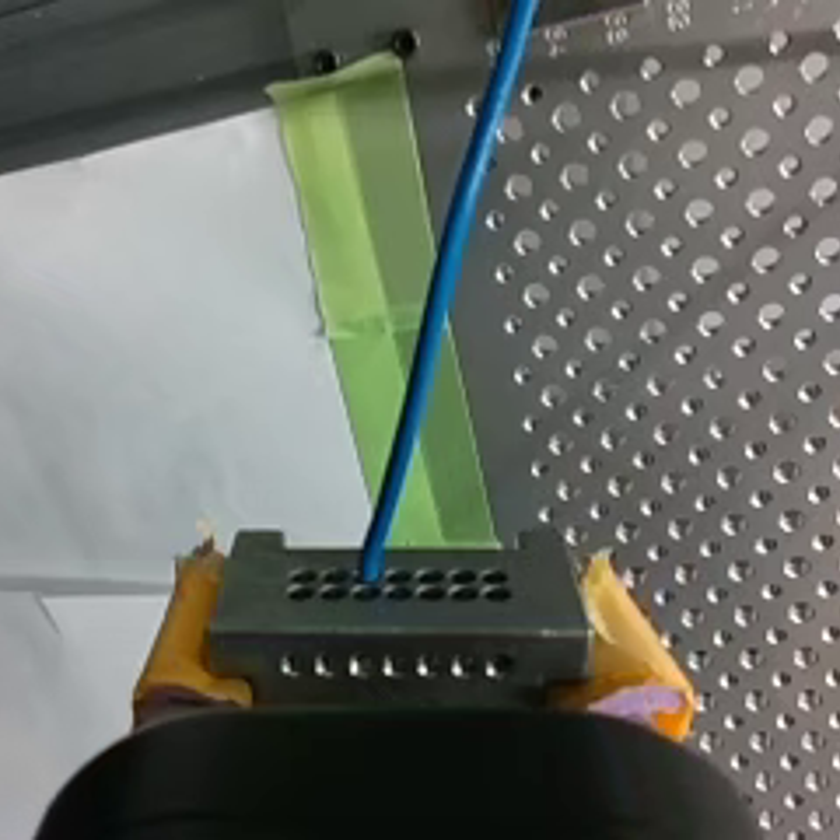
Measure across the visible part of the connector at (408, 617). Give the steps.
Physical size ≈ 4.0 cm
Edges: (215, 617), (586, 617)
Size in the image = 586 − 215 = 371 px
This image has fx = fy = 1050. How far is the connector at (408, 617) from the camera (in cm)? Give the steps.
Depth = focal length × physical size / size in the image = 1050 × 4.0 / 371 = 11.3 cm
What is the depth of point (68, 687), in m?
0.540
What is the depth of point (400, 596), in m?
0.119
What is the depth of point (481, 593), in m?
0.118
